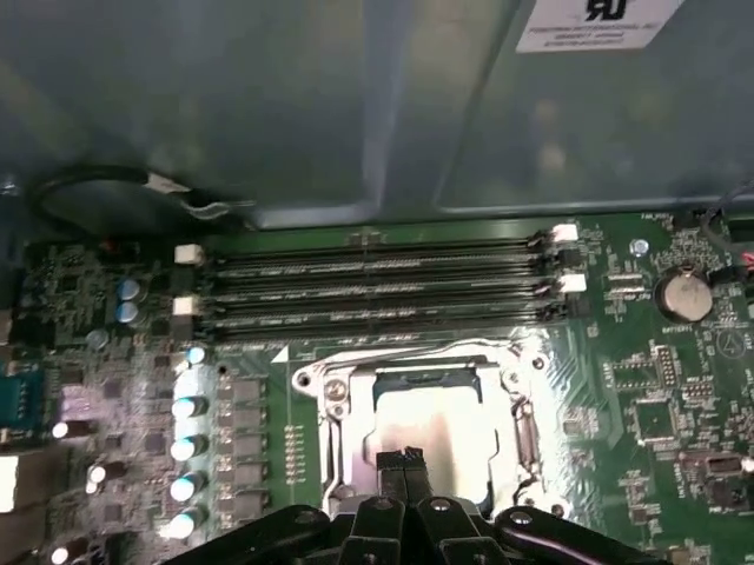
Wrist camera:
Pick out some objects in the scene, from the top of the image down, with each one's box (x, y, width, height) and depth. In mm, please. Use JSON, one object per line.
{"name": "black cable", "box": [26, 166, 205, 73], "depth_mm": 174}
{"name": "black cable", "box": [700, 180, 54, 79], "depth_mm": 197}
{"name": "green computer motherboard", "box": [0, 213, 754, 352], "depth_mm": 184}
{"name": "black RAM slot", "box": [205, 258, 342, 27], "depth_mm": 192}
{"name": "black RAM slot", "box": [209, 260, 345, 33], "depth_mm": 190}
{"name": "cylindrical capacitor", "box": [118, 278, 26, 23], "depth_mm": 182}
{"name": "black RAM slot", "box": [213, 281, 343, 37], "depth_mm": 193}
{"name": "black RAM slot", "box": [203, 295, 330, 33], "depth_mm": 190}
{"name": "cylindrical capacitor", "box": [115, 301, 29, 24], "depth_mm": 179}
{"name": "black RAM slot", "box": [197, 305, 371, 38], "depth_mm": 185}
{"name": "cylindrical capacitor", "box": [186, 346, 20, 19], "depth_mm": 177}
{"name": "cylindrical capacitor", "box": [171, 396, 38, 23], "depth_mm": 173}
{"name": "cylindrical capacitor", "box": [52, 420, 43, 19], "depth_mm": 167}
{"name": "cylindrical capacitor", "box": [170, 434, 39, 27], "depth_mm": 170}
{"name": "cylindrical capacitor", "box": [88, 460, 38, 25], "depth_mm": 164}
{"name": "cylindrical capacitor", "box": [170, 472, 37, 31], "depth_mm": 167}
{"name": "cylindrical capacitor", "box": [165, 506, 42, 33], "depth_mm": 164}

